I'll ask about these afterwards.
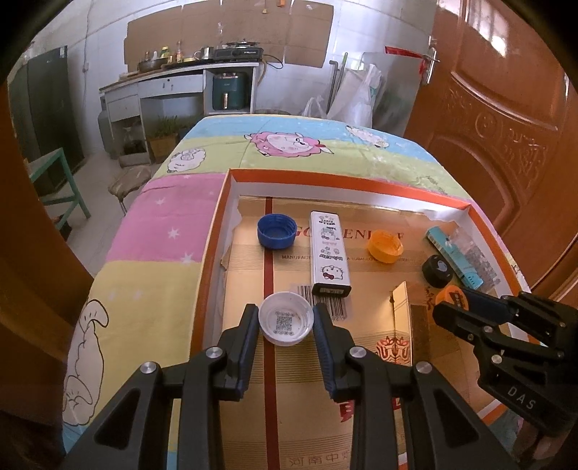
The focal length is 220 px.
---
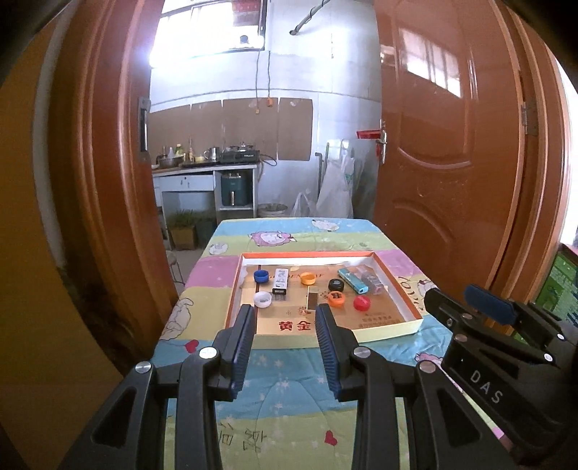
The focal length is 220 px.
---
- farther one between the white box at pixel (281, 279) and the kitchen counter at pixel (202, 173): The kitchen counter
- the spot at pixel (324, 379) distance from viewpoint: 25 cm
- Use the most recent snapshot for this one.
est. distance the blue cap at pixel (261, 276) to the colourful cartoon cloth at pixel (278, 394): 25 cm
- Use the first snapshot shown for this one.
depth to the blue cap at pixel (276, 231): 17 cm
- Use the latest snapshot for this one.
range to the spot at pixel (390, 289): 40 cm
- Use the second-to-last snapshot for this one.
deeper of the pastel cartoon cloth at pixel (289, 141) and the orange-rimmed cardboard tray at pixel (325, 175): The pastel cartoon cloth
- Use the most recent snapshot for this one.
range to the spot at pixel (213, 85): 166 cm
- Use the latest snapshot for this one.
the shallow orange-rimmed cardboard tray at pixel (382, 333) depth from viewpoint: 29 cm
